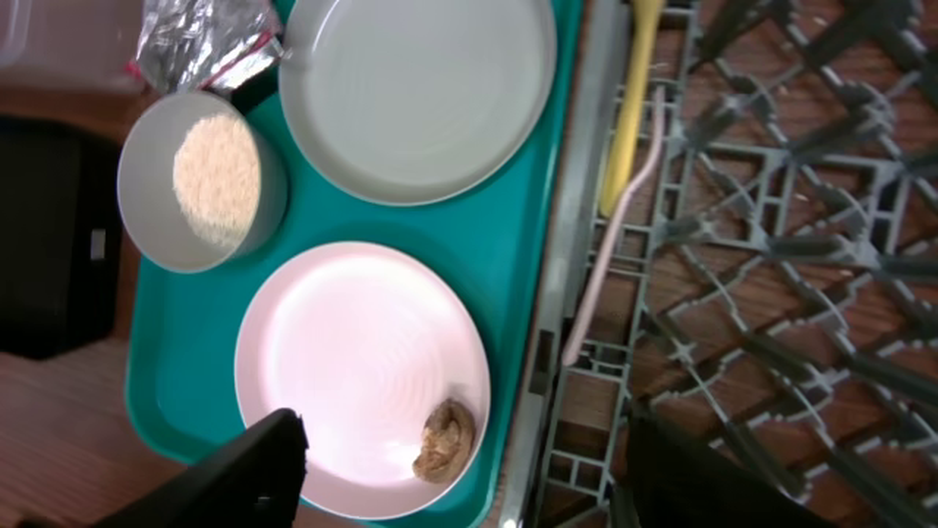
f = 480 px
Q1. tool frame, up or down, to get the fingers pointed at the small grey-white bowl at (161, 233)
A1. It's down in the gripper's frame.

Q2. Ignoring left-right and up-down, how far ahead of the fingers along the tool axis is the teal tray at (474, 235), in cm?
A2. 22.0 centimeters more.

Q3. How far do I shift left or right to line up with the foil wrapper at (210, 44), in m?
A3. 0.168 meters left, roughly.

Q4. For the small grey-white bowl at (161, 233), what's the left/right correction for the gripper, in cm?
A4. Maybe 22.2 centimeters left.

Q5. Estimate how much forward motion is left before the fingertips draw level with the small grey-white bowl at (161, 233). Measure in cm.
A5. Roughly 24.7 centimeters.

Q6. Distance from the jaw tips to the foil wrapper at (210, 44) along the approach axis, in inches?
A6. Roughly 10.5 inches.

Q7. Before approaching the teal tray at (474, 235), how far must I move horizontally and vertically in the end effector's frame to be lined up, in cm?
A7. Go 0.5 centimeters right and 4.3 centimeters down.

